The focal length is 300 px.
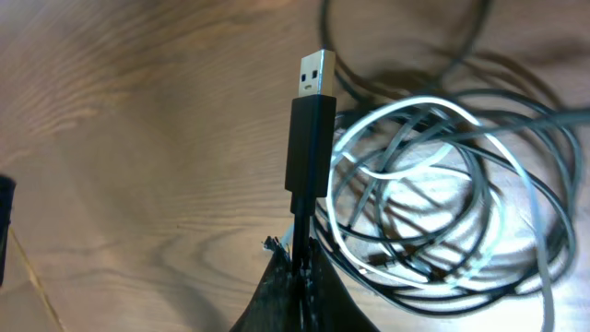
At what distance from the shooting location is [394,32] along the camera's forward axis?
198 millimetres

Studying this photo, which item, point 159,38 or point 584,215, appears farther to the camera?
point 159,38

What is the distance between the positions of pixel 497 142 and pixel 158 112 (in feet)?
1.03

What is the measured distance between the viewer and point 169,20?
28.2 cm

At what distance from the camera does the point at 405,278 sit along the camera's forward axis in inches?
9.83

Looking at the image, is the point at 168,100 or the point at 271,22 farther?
the point at 168,100

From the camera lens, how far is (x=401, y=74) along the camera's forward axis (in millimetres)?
204

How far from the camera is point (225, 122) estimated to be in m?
0.29

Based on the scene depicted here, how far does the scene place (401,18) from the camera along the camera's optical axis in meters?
0.19

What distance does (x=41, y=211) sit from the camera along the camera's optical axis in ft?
1.86

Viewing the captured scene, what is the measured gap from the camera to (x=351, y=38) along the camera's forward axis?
212 millimetres

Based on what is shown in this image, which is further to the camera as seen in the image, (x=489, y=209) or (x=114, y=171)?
(x=114, y=171)

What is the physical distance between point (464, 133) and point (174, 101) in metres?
0.27

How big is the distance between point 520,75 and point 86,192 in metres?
0.55

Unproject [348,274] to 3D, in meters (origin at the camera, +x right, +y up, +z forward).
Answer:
(0.049, -0.096, 0.261)

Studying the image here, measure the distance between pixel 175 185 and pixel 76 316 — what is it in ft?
1.81

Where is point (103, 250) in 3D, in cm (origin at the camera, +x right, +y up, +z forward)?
(-31.4, -14.3, 49.3)
